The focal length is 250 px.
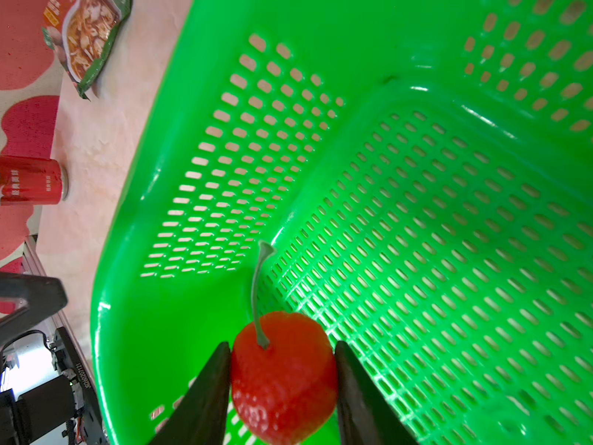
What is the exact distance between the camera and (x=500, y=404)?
5.18 inches

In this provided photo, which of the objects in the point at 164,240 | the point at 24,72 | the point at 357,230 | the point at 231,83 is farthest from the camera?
the point at 24,72

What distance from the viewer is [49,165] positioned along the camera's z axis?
13.23 inches

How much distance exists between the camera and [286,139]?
133 millimetres

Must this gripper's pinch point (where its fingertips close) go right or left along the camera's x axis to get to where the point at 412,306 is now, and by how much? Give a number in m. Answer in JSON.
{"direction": "right", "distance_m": 0.072}

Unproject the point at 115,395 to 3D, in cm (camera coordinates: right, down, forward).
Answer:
(-9.5, 8.4, 12.4)

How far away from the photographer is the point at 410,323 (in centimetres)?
14.7

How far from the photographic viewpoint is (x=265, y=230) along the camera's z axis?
0.173m

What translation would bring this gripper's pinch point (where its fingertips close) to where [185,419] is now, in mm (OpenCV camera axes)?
(-22, -2, -33)

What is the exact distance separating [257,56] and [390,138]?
86 mm

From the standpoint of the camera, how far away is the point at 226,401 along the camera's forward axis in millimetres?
88

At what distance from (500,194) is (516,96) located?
0.040 m

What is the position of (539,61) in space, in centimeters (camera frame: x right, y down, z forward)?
(9.5, -5.9, 10.5)

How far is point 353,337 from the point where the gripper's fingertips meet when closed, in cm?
8.1

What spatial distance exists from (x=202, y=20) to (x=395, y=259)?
0.138 meters

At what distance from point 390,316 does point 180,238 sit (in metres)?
0.127

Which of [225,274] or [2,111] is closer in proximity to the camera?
[225,274]

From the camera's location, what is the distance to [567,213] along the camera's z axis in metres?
0.116

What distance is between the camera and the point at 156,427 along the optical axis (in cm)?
13.3

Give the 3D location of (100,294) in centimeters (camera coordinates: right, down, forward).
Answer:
(-9.8, 3.4, 11.7)

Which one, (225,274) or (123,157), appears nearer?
(225,274)

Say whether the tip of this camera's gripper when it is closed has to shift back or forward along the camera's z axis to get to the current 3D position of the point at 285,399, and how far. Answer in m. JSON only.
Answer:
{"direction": "back", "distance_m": 0.018}

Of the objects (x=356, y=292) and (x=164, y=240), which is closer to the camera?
(x=164, y=240)

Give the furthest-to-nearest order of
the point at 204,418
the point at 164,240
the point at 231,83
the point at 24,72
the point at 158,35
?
the point at 24,72, the point at 158,35, the point at 164,240, the point at 231,83, the point at 204,418

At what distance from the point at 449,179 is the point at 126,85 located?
0.321 m

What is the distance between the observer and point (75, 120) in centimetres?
33.1

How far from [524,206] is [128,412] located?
0.217 m
